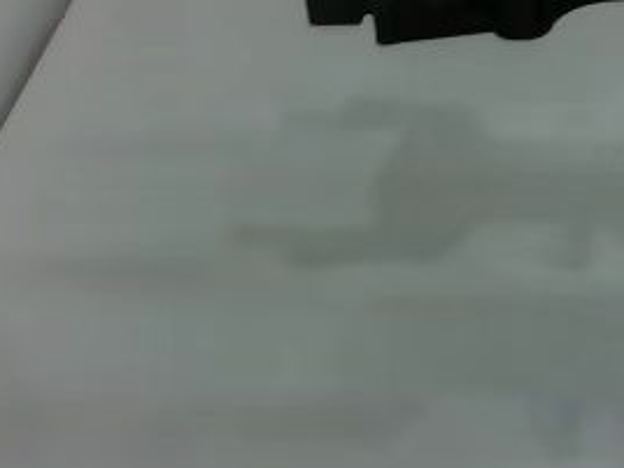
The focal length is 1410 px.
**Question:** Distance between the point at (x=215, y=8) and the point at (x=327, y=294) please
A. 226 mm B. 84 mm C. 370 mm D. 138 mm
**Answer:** A.

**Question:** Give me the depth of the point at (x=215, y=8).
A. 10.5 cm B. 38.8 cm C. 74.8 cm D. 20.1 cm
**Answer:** C.

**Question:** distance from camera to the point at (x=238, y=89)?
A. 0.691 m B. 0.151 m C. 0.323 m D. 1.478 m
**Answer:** A.

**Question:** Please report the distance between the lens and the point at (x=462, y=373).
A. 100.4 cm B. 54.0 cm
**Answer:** B.

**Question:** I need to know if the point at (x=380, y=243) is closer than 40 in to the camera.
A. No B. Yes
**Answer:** B.

